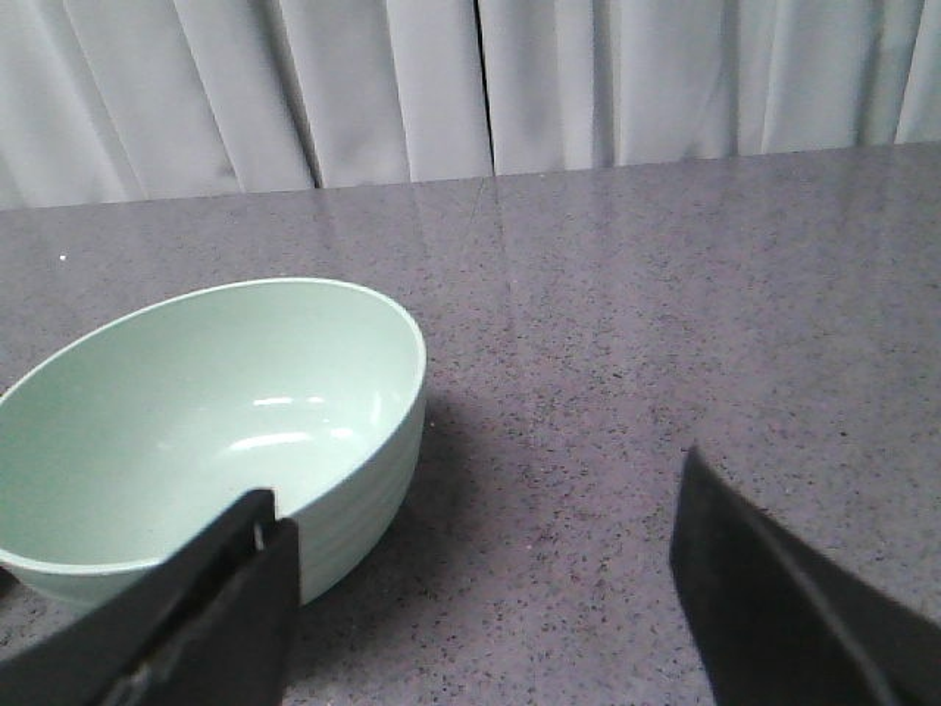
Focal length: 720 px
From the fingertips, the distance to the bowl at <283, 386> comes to 12.5 inches.
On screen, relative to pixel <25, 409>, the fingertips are lower.
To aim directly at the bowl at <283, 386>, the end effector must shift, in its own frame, down.
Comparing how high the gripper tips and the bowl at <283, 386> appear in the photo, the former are lower.
